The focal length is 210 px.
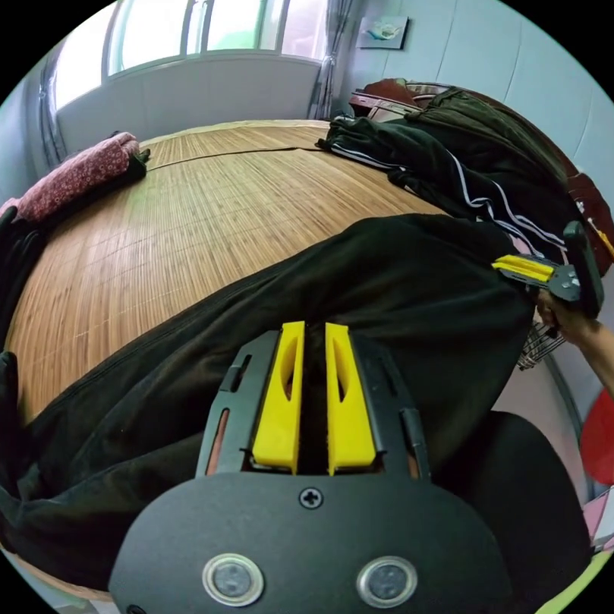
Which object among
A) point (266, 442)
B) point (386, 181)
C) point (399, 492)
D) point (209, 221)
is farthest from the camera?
point (386, 181)

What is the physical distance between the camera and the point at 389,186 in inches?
19.91

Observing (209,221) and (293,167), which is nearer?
(209,221)

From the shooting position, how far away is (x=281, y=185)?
39.7cm

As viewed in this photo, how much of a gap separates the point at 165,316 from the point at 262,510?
0.204 meters

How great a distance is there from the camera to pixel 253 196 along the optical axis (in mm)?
356

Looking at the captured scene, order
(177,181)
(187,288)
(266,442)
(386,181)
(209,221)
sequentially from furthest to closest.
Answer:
(386,181) → (177,181) → (209,221) → (187,288) → (266,442)

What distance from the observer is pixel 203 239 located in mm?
267

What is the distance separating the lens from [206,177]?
1.336ft

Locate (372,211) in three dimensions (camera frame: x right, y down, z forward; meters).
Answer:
(0.121, -0.182, 0.375)

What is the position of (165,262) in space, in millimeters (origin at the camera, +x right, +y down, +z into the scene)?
(-177, -60, 235)

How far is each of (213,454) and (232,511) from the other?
0.023 metres

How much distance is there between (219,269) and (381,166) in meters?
0.646

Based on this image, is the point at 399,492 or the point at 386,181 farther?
the point at 386,181

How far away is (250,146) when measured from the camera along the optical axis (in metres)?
0.602

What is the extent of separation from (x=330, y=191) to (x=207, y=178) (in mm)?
271

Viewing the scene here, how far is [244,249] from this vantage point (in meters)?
0.259

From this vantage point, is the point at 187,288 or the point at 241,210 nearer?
the point at 187,288

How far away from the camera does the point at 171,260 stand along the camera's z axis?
23.7 centimetres

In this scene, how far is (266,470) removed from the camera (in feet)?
0.181

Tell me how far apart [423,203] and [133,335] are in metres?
0.643

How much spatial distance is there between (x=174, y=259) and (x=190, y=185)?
257mm

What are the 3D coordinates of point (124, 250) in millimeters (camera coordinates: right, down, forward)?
(-268, -91, 246)
